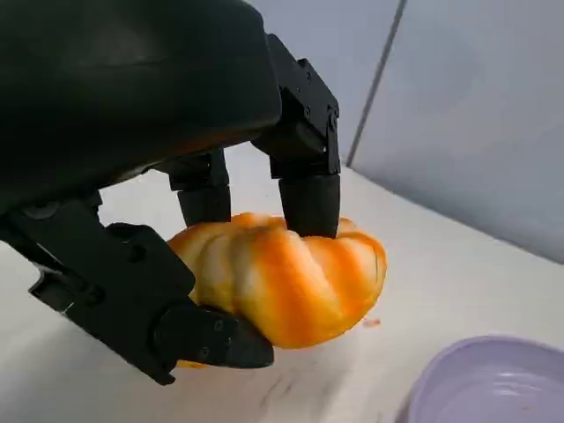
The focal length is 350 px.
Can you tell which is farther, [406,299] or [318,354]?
[406,299]

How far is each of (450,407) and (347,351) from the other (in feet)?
0.20

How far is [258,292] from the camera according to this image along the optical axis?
104mm

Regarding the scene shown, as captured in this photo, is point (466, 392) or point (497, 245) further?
point (497, 245)

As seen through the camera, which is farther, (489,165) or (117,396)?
(489,165)

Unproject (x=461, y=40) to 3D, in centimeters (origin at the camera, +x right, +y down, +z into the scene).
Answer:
(17.6, -17.5, 34.7)

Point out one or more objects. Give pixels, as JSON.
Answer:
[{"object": "bread", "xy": [285, 278]}]

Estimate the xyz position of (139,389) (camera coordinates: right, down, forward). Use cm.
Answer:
(-6.8, 8.3, 16.0)

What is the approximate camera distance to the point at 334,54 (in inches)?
16.62

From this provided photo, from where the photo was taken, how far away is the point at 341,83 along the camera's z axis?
43.2 centimetres

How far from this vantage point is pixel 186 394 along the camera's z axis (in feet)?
0.53

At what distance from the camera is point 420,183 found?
42.3 cm

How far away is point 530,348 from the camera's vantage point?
0.20 meters

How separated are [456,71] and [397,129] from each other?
0.09m

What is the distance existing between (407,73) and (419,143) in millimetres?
80

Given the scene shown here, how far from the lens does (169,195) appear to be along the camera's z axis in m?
0.32

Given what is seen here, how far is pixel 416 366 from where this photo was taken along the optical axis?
0.21m

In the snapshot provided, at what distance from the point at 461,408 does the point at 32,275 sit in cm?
24.8
